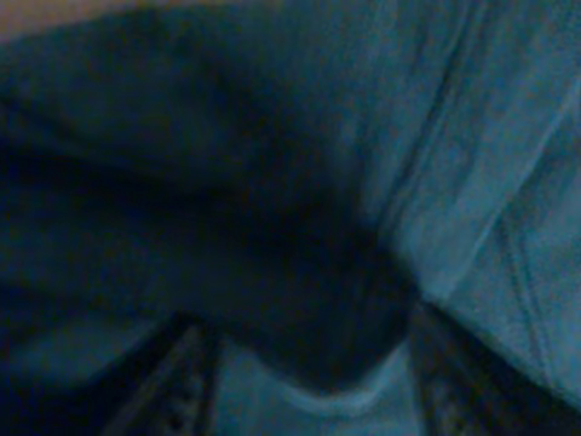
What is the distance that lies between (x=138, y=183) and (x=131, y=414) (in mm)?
57

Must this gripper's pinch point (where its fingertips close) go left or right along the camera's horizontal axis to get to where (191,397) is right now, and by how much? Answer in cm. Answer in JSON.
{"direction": "left", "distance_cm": 2.7}

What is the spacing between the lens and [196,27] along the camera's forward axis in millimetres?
89

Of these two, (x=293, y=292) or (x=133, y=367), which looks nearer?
(x=133, y=367)

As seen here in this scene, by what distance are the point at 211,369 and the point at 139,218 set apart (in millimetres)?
42

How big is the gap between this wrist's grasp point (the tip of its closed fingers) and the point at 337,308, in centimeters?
1.6

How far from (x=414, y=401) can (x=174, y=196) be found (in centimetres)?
9.0

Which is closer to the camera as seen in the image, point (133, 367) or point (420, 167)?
point (133, 367)

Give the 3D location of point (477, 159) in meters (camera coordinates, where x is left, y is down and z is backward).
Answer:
(-0.045, -0.014, -0.092)

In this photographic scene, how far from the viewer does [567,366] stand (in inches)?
4.12

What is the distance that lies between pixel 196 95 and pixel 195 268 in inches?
1.72

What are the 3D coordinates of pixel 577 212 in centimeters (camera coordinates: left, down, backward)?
(-7.2, -0.1, -9.3)

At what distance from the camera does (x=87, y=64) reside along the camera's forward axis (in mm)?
94

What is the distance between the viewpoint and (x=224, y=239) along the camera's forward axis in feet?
0.338

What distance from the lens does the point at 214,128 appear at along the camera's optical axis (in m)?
0.096

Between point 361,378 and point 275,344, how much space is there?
26mm

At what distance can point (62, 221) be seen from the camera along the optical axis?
10.5cm

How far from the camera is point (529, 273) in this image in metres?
0.098

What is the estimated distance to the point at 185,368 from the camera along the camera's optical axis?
82 millimetres

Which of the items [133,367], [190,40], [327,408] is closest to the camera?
[133,367]

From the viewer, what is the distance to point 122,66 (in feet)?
0.308

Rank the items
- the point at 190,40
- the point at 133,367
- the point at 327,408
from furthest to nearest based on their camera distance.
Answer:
the point at 327,408 > the point at 190,40 > the point at 133,367

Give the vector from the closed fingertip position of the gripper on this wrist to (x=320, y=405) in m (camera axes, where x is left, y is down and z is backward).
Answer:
(-0.003, 0.021, -0.020)

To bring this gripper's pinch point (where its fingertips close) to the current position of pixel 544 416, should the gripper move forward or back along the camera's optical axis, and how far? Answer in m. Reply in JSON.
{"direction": "back", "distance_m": 0.044}

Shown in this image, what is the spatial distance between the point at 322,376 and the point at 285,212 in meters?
0.048

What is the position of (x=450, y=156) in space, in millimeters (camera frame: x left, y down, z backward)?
(-39, -15, -92)
